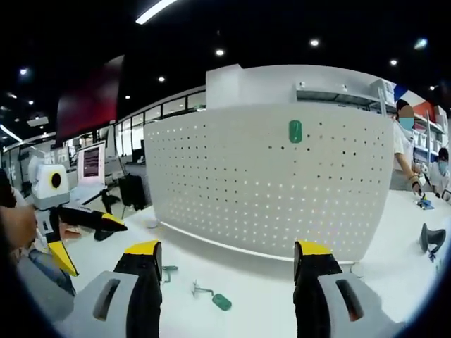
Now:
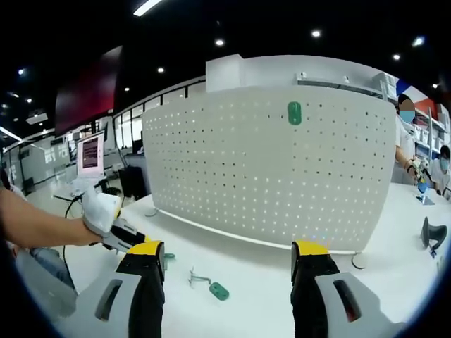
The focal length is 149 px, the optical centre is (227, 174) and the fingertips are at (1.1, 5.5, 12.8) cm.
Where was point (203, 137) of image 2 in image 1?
[205, 153]
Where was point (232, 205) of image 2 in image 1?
[233, 220]
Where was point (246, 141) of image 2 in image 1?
[247, 159]
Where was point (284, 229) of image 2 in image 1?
[284, 242]
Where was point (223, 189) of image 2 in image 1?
[224, 204]
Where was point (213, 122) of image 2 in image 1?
[215, 138]
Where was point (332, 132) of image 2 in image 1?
[331, 149]
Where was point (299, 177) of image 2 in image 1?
[298, 193]
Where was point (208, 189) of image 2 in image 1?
[211, 204]
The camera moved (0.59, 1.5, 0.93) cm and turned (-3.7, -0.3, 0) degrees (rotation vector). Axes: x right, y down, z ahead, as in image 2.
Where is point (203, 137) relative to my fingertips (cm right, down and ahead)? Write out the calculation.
Match in image 1: (205, 153)
Lens distortion: small
With the camera's turn undone = (205, 153) rotated by (3.7, 0.3, 0) degrees = (206, 143)
Disparity in y = 143 - 137 = 6 px, too small to triangulate
Depth by eye ≈ 34.2 cm
Right of the camera ≈ -5.8 cm
Down from the camera ≈ -8.7 cm
From the fingertips = (right, down, depth) - fingertips = (-5.8, -8.7, 34.2) - (1.1, 5.5, 12.8) = (-6.9, -14.2, 21.4) cm
Between the fingers? no
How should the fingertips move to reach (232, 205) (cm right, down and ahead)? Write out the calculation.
Match in image 1: (233, 220)
Lens distortion: small
With the camera's turn undone = (233, 220) rotated by (3.7, 0.3, 0) degrees = (234, 210)
Disparity in y = 210 - 205 = 5 px, too small to triangulate
Depth by eye ≈ 36.1 cm
Right of the camera ≈ 1.1 cm
Down from the camera ≈ 7.8 cm
From the fingertips = (right, down, depth) - fingertips = (1.1, 7.8, 36.1) - (1.1, 5.5, 12.8) = (0.0, 2.3, 23.3) cm
Between the fingers? no
